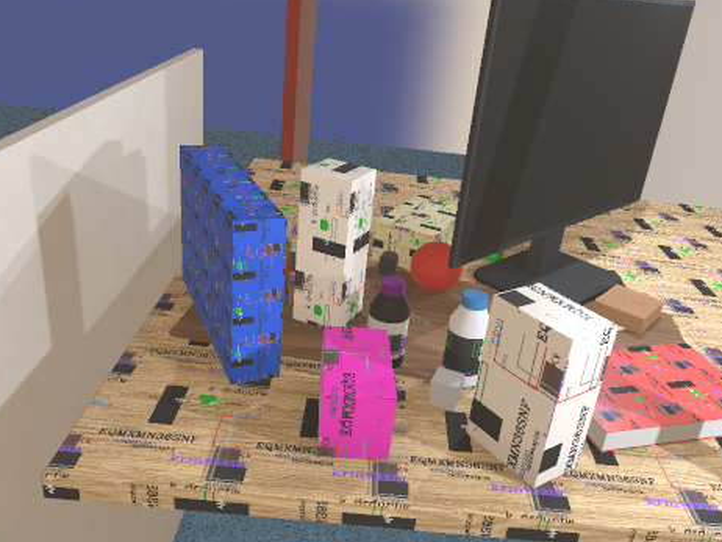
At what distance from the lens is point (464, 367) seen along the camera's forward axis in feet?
2.625

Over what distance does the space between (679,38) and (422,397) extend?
0.777 m

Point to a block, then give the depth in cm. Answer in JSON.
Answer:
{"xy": [446, 388], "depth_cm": 75.8}

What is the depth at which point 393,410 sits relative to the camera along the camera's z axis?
0.654m

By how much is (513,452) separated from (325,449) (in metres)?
0.186

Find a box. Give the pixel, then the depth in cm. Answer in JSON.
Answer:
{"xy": [233, 261], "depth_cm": 71.0}

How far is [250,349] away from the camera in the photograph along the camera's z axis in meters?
0.763

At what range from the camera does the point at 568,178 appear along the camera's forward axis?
1032 millimetres

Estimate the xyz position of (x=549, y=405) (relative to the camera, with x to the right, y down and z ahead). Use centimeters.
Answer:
(17.3, 12.4, 62.5)

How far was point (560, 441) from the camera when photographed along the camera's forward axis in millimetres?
651

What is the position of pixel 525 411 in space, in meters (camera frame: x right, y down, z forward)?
(0.158, 0.135, 0.651)

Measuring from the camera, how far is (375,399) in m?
0.648

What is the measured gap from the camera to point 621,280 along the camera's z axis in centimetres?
112.6

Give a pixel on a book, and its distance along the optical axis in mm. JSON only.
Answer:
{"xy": [669, 400], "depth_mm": 774}

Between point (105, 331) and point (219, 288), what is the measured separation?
39.8cm

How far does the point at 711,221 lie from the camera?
1.501 metres
